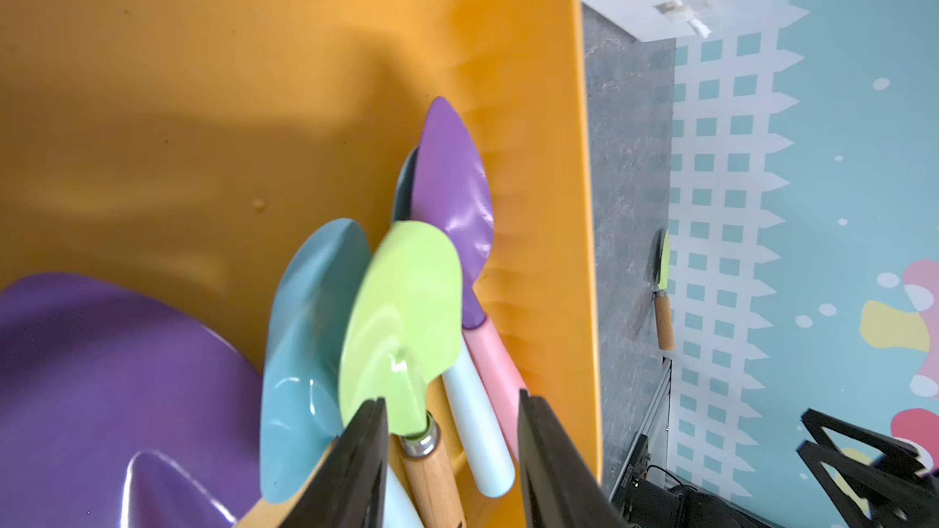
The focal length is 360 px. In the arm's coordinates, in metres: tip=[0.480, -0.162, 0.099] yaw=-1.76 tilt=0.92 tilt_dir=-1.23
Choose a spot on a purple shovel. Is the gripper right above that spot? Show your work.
Purple shovel: pixel (451, 201)
Spot straight below the gripper: (360, 375)
Gap right in the image ≈ 0.052 m
Gap up in the image ≈ 0.054 m
Image right, in the arm's axes = (cos(yaw), sin(yaw)) = (cos(-1.76), sin(-1.76)) = (-0.188, -0.982)
Image up, in the arm's axes = (-sin(yaw), cos(yaw)) = (0.982, -0.188)
Move = gap right · image right + gap up · image up = 0.052 · (-0.188, -0.982) + 0.054 · (0.982, -0.188) = (0.043, -0.061) m
Goal = tip + move = (0.480, -0.162) + (0.043, -0.061) = (0.523, -0.223) m
Distance to move = √(0.043² + (-0.061)²) = 0.075 m
Lined up (within 0.02 m)? 0.075 ≥ 0.02, so no
